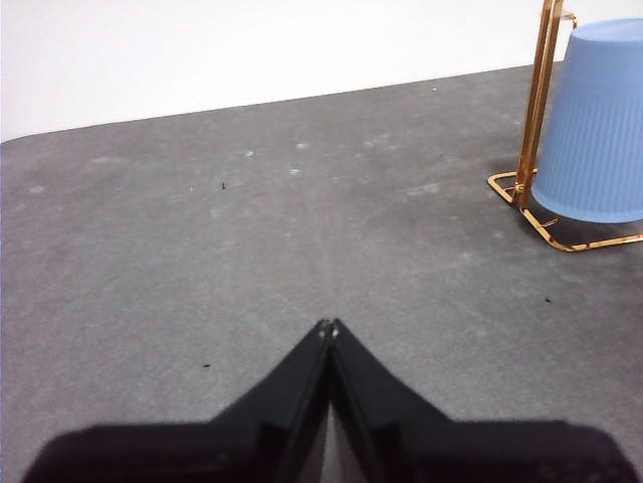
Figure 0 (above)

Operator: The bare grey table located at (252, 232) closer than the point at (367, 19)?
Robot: Yep.
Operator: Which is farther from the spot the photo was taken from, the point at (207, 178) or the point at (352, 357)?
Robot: The farther one is the point at (207, 178).
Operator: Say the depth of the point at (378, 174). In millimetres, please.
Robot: Depth: 461 millimeters.
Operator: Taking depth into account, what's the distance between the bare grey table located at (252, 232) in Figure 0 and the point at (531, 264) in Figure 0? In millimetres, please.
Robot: Roughly 220 millimeters in a straight line.
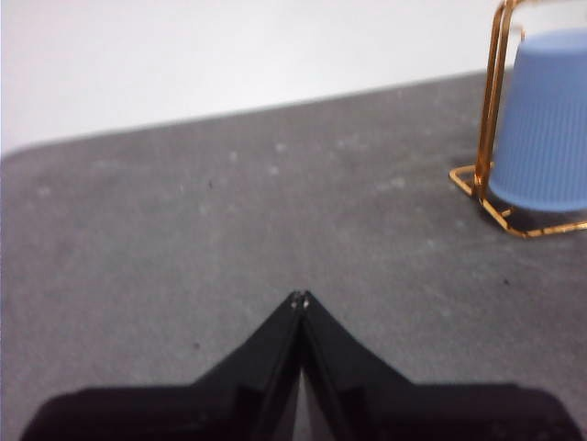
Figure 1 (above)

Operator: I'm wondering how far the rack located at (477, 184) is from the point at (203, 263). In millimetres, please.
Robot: About 257 millimeters apart.
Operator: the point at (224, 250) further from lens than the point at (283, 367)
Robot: Yep.
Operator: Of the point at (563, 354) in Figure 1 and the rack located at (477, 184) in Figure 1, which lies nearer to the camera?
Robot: The point at (563, 354) in Figure 1 is closer to the camera.
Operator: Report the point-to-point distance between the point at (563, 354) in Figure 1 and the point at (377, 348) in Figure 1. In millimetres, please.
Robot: About 105 millimeters, straight-line.
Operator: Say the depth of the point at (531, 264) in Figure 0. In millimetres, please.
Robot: Roughly 324 millimeters from the viewpoint.
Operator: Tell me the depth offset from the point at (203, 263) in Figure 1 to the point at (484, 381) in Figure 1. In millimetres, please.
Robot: -122 millimeters.
